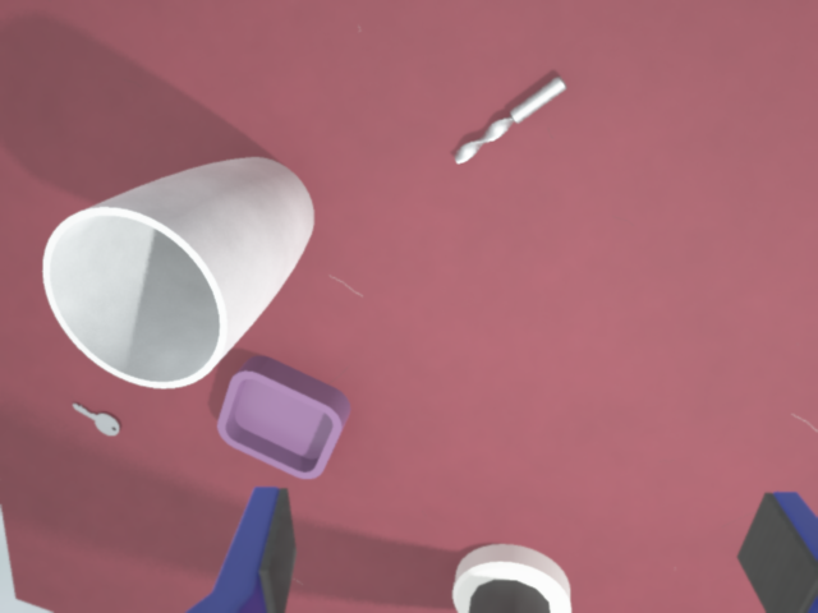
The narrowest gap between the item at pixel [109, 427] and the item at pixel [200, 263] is 20.0cm.
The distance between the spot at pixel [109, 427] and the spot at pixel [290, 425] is 16.4cm.
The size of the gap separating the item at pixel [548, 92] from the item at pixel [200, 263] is 9.1cm.
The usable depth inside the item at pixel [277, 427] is 1.5cm.
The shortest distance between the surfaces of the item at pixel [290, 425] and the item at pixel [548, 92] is 18.5cm.
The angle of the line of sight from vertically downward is 29 deg.
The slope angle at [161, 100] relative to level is 0 deg.
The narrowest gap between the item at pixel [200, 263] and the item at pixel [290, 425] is 7.2cm.
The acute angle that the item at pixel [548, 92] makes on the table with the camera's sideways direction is 38 deg.
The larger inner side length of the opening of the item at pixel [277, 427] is 7.2cm.
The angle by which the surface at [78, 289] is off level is 90 deg.
